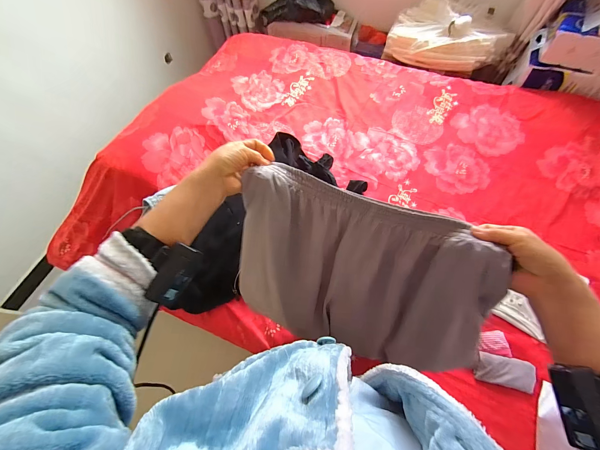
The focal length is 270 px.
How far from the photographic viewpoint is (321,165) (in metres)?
1.099

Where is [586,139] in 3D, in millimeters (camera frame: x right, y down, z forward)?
(1213, -360, 1149)

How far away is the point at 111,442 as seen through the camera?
0.177m

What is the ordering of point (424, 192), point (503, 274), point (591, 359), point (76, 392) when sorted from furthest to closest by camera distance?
point (424, 192), point (503, 274), point (591, 359), point (76, 392)

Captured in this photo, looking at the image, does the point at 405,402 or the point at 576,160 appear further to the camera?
the point at 576,160

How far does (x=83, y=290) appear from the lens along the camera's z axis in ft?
0.868

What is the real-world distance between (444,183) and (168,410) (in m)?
1.157

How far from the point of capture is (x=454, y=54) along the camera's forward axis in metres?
1.451

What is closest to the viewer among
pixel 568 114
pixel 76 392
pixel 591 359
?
pixel 76 392

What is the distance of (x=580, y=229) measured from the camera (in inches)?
39.72

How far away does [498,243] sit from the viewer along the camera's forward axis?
0.347 meters

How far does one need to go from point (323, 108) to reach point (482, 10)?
1012 mm

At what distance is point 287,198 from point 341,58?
144.6 centimetres

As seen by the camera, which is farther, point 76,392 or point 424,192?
point 424,192

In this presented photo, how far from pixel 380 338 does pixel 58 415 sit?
466 millimetres

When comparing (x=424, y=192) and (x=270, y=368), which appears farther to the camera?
(x=424, y=192)

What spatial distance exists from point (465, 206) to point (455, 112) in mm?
518

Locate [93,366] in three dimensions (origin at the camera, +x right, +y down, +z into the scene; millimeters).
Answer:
(-171, 117, 222)

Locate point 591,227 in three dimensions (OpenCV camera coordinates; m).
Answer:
(1.104, 0.008, 1.024)

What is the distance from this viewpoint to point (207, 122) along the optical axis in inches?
45.40

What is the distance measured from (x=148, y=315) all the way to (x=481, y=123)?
4.777 feet

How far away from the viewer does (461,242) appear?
1.191 ft

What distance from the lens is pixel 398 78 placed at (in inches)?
55.36
